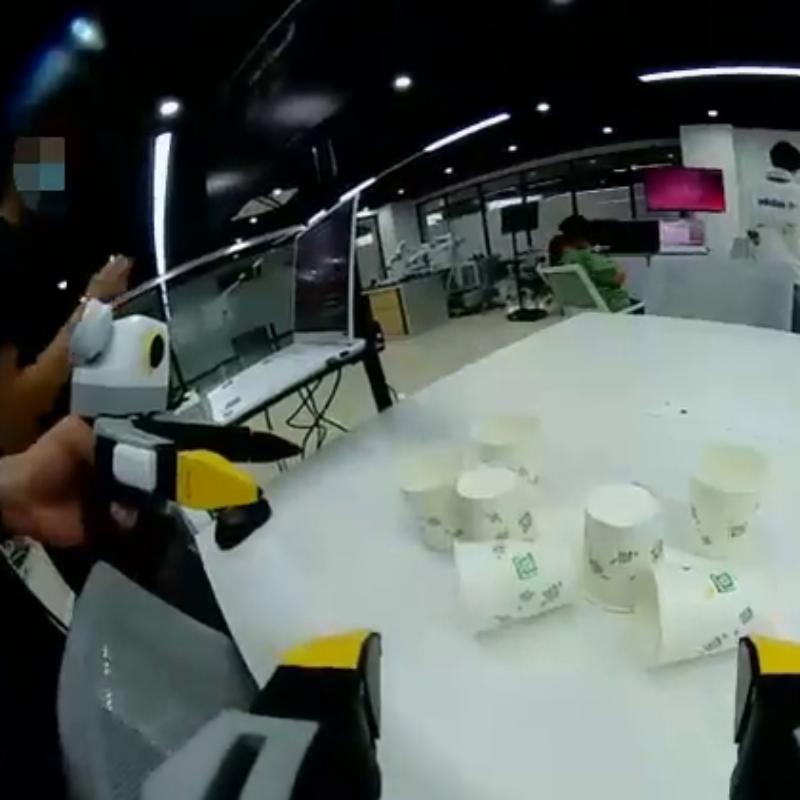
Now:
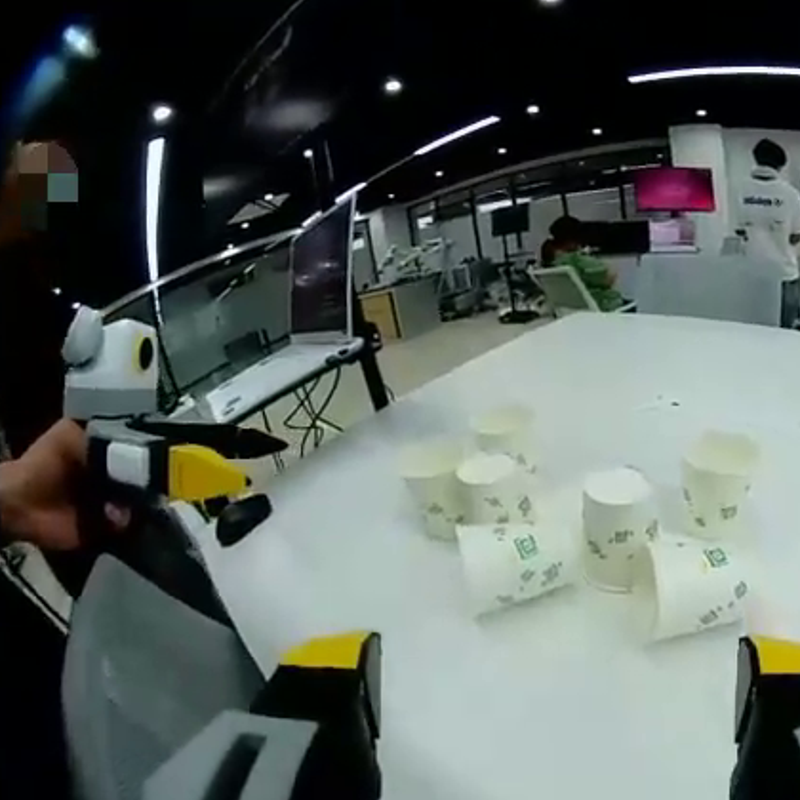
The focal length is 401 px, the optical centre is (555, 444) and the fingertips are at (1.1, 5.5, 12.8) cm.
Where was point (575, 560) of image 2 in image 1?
[576, 580]
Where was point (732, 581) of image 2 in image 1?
[738, 607]
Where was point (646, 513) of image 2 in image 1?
[651, 533]
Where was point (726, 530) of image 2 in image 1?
[734, 548]
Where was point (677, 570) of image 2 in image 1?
[681, 595]
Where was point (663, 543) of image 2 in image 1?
[668, 566]
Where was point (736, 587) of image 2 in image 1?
[741, 613]
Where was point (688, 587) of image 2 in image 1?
[693, 613]
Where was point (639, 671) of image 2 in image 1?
[640, 693]
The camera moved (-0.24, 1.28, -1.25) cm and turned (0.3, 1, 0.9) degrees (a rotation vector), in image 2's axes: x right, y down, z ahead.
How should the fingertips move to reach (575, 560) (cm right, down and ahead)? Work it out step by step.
Same point in image 1: (576, 580)
Lens distortion: small
Corrected for the turn = (576, 580) rotated by (-0.3, -1, -0.9) degrees = (571, 582)
Disparity in y = 582 - 560 = 22 px
Pixels from centre = 582 - 444 = 138 px
Depth = (focal length × move down - pixels from centre × move ahead) / disparity = (401 × 1.28 - 138 × (-1.25)) / 22 = (513.28 - (-172.5)) / 22 = 685.78 / 22 = 31.2 cm
Right of the camera ≈ 1.6 cm
Down from the camera ≈ 9.3 cm
From the fingertips = (right, down, depth) - fingertips = (1.6, 9.3, 31.2) - (1.1, 5.5, 12.8) = (0.5, 3.8, 18.4) cm
Between the fingers? no
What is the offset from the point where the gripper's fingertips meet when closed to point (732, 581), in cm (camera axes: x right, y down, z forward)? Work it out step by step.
Same point in image 1: (738, 607)
Lens distortion: too large to triangulate
Estimated depth ≈ 23.9 cm
Right of the camera ≈ 11.9 cm
Down from the camera ≈ 9.3 cm
From the fingertips = (right, down, depth) - fingertips = (11.9, 9.3, 23.9) - (1.1, 5.5, 12.8) = (10.8, 3.8, 11.1) cm
Between the fingers? no
